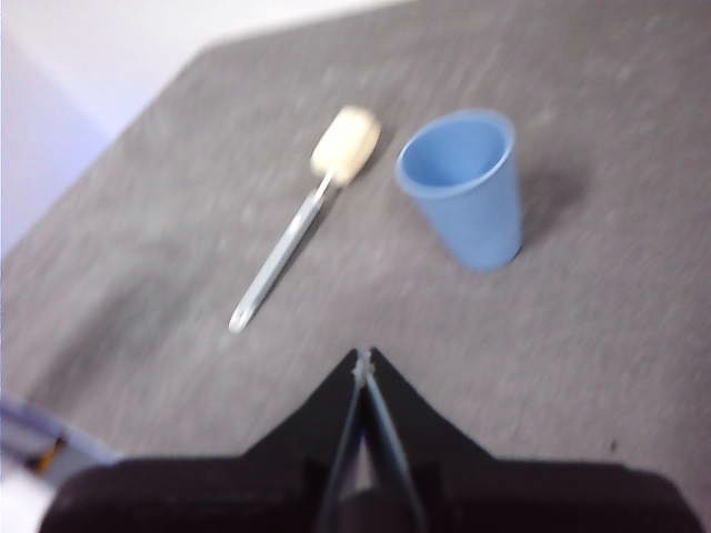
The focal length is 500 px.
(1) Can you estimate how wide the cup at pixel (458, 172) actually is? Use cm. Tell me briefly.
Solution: It measures about 8.0 cm.
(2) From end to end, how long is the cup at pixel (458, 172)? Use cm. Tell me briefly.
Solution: Best guess, 11.9 cm.
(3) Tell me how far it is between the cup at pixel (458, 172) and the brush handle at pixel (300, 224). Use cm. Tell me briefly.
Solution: About 19.4 cm apart.
